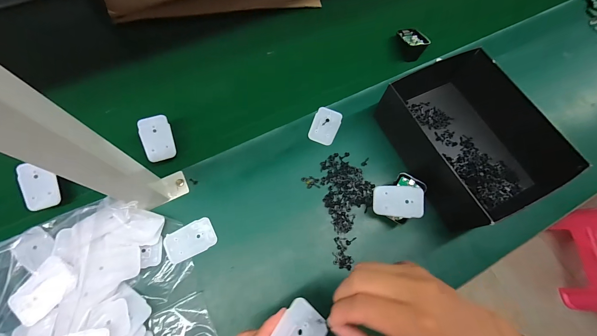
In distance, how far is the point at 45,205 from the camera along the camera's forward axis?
0.370 meters

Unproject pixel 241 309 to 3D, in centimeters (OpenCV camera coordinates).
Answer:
(-7.6, 18.7, 34.5)

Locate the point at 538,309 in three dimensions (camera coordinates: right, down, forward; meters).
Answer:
(1.039, 0.613, 1.126)

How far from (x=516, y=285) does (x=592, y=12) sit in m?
1.074

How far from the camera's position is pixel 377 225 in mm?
395

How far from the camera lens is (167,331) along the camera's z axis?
0.338 meters

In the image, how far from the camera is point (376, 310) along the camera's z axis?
0.193 meters

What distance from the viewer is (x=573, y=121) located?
535 millimetres

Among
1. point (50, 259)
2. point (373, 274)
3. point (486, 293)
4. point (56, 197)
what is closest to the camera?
point (373, 274)

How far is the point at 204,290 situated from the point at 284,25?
52.0 centimetres

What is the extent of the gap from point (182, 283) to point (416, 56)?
56.5 centimetres

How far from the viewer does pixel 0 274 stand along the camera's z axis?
33.1cm

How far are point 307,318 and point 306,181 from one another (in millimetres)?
207

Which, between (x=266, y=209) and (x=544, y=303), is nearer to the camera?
(x=266, y=209)

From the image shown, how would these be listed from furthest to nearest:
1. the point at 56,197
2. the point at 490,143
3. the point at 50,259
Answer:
the point at 490,143 > the point at 56,197 > the point at 50,259

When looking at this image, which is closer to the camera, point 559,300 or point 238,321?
point 238,321

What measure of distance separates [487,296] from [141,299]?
1249 mm

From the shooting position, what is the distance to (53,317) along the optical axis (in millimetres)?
310

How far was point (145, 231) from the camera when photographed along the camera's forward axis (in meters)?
0.356

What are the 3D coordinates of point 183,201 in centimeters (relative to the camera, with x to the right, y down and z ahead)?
(-17.5, 5.0, 39.5)

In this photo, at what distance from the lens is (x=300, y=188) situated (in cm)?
40.7

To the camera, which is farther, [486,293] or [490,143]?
[486,293]

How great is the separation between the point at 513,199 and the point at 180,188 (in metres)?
0.526
